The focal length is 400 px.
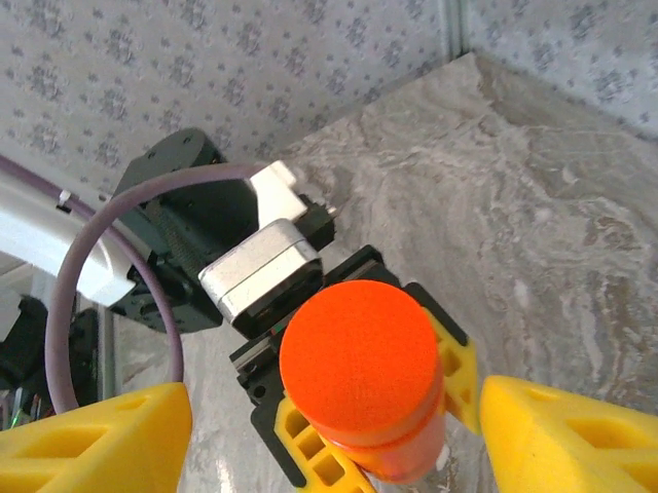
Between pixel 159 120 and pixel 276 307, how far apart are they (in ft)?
1.971

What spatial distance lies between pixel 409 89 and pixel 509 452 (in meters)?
0.701

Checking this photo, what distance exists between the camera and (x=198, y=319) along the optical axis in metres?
0.285

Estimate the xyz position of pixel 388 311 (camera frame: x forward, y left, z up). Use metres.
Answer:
(0.126, -0.018, -0.020)

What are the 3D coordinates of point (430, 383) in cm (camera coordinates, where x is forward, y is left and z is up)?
(11.2, -2.8, -3.8)

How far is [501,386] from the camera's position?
84mm

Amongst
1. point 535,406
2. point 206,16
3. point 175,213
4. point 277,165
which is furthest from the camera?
point 206,16

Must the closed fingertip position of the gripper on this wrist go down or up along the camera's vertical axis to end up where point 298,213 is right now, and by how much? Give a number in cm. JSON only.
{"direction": "up", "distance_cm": 4.9}

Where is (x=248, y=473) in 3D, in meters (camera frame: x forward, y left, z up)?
(0.378, 0.078, -0.216)

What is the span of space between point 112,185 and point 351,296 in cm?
68.7

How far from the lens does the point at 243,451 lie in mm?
392

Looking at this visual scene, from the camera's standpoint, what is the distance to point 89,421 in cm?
7.2

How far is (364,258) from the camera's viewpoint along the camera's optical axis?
8.56 inches

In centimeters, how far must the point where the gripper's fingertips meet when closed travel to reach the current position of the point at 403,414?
2.5

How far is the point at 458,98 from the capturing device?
0.645 meters

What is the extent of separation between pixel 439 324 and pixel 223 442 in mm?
314

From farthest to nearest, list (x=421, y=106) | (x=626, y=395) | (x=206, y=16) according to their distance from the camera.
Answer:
(x=421, y=106) → (x=206, y=16) → (x=626, y=395)

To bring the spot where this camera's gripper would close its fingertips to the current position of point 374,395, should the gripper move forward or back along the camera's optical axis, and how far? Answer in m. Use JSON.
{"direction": "forward", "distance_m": 0.018}

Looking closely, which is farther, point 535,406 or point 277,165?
point 277,165

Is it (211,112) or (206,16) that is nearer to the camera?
(206,16)

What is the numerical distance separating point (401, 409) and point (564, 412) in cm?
4.6

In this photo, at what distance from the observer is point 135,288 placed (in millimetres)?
261

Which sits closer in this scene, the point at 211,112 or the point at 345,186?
the point at 345,186

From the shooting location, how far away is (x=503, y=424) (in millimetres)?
83

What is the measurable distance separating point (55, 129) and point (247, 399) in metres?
0.502

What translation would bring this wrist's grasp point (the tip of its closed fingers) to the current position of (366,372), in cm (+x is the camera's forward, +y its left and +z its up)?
(2.3, -0.9, -0.1)

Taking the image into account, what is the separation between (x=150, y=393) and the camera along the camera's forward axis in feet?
0.273
